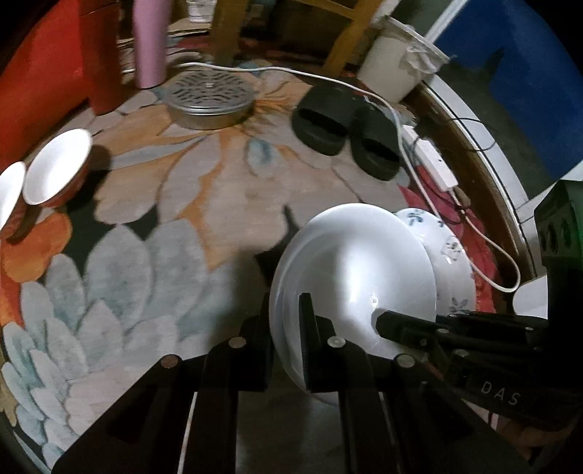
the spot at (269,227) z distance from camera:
24.3 cm
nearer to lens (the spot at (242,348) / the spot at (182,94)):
the spot at (242,348)
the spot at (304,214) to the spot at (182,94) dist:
24.2 cm
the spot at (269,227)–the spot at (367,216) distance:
13.7 cm
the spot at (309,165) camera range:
30.1 cm
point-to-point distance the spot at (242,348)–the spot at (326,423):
18.9 cm
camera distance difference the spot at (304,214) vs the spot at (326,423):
8.9 cm
